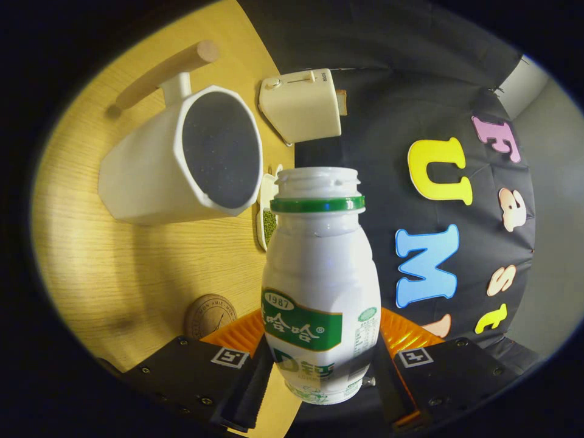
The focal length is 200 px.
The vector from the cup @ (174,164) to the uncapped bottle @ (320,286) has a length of 2.9 inches.
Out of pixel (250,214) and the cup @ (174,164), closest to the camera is the cup @ (174,164).
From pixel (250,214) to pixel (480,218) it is 35.3 inches.
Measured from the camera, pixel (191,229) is 8.2 inches away.
